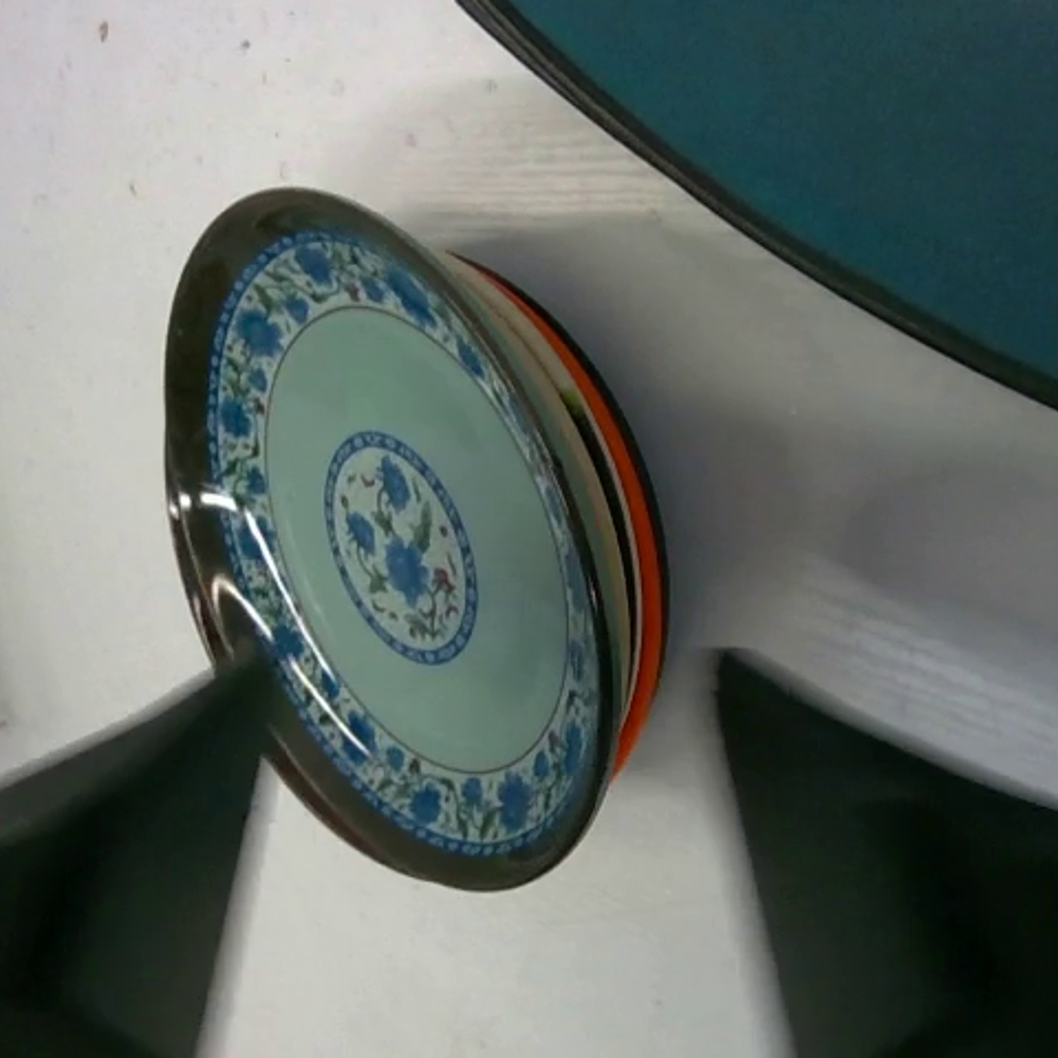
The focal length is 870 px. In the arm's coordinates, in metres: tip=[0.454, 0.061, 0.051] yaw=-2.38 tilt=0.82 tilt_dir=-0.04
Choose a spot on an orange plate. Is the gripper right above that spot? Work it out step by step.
Orange plate: pixel (651, 613)
Where the gripper would land: (561, 628)
Error right in the image ~ 0.011 m
Error up in the image ~ 0.000 m
Image right, in the arm's axes = (cos(yaw), sin(yaw)) = (cos(-2.38), sin(-2.38)) = (-0.724, -0.690)
Image up, in the arm's axes = (-sin(yaw), cos(yaw)) = (0.690, -0.724)
Move = error right * image right + error up * image up = 0.011 * (-0.724, -0.690) + 0.000 * (0.690, -0.724) = (-0.008, -0.008) m
Target = tip + move = (0.454, 0.061) + (-0.008, -0.008) = (0.446, 0.053) m
Length of the move = sqrt((-0.008)**2 + (-0.008)**2) = 0.011 m
Lined up (within 0.02 m)? 0.011 < 0.02, so yes
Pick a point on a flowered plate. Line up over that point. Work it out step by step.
Flowered plate: pixel (402, 541)
Where the gripper would land: (561, 628)
Error right in the image ~ -0.051 m
Error up in the image ~ 0.006 m
Image right, in the arm's axes = (cos(yaw), sin(yaw)) = (cos(-2.38), sin(-2.38)) = (-0.724, -0.690)
Image up, in the arm's axes = (-sin(yaw), cos(yaw)) = (0.690, -0.724)
Move = error right * image right + error up * image up = -0.051 * (-0.724, -0.690) + 0.006 * (0.690, -0.724) = (0.041, 0.031) m
Target = tip + move = (0.454, 0.061) + (0.041, 0.031) = (0.495, 0.092) m
Length of the move = sqrt(0.041**2 + 0.031**2) = 0.051 m
Lined up to begin with (within 0.02 m)? 0.051 >= 0.02, so no
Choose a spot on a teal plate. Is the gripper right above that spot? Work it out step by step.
Teal plate: pixel (931, 155)
Where the gripper would land: (561, 628)
Error right in the image ~ 0.054 m
Error up in the image ~ 0.081 m
Image right, in the arm's axes = (cos(yaw), sin(yaw)) = (cos(-2.38), sin(-2.38)) = (-0.724, -0.690)
Image up, in the arm's axes = (-sin(yaw), cos(yaw)) = (0.690, -0.724)
Move = error right * image right + error up * image up = 0.054 * (-0.724, -0.690) + 0.081 * (0.690, -0.724) = (0.017, -0.096) m
Target = tip + move = (0.454, 0.061) + (0.017, -0.096) = (0.471, -0.035) m
Length of the move = sqrt(0.017**2 + (-0.096)**2) = 0.097 m
Lined up (within 0.02 m)? 0.097 >= 0.02, so no
